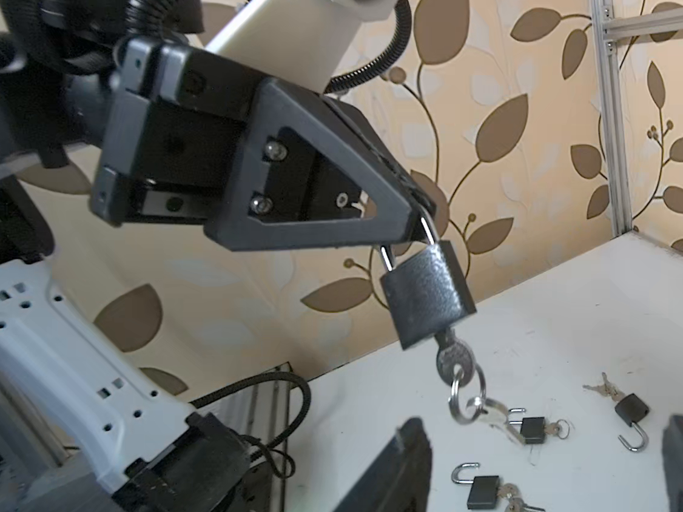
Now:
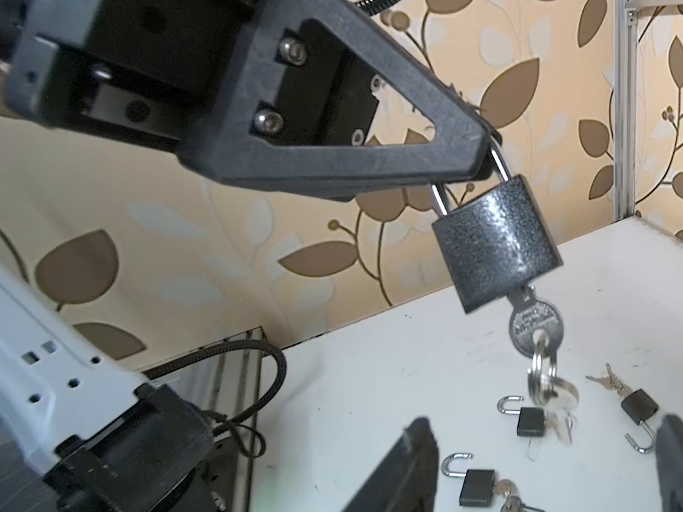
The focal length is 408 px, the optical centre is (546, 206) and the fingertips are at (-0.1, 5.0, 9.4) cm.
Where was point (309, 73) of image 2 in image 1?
[290, 163]
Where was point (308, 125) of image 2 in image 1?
[296, 198]
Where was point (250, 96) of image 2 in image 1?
[247, 188]
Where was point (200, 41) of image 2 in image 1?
[210, 152]
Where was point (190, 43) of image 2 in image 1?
[203, 155]
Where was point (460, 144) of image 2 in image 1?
[393, 218]
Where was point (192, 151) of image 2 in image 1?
[213, 227]
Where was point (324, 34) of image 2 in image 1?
[296, 136]
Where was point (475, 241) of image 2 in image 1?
[405, 295]
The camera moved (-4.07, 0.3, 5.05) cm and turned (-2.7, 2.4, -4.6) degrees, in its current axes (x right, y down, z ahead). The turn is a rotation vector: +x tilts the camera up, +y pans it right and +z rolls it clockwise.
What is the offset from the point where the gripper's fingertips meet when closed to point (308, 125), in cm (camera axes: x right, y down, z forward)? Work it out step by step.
Same point in image 1: (296, 198)
Lens distortion: small, but non-square pixels can throw off triangulation
Depth ≈ 13.4 cm
Right of the camera ≈ -7.9 cm
Down from the camera ≈ -2.5 cm
Offset = (right, down, depth) - fingertips = (-7.9, -2.5, 13.4) - (-0.1, 5.0, 9.4) = (-7.8, -7.5, 4.0) cm
If I closed now, would that point be between the fingertips? no
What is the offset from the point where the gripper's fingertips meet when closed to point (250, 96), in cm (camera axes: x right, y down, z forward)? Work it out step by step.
Same point in image 1: (247, 188)
Lens distortion: small, but non-square pixels can throw off triangulation
Depth ≈ 11.9 cm
Right of the camera ≈ -8.7 cm
Down from the camera ≈ -3.0 cm
Offset = (right, down, depth) - fingertips = (-8.7, -3.0, 11.9) - (-0.1, 5.0, 9.4) = (-8.6, -8.0, 2.5) cm
If I closed now, would that point be between the fingertips? no
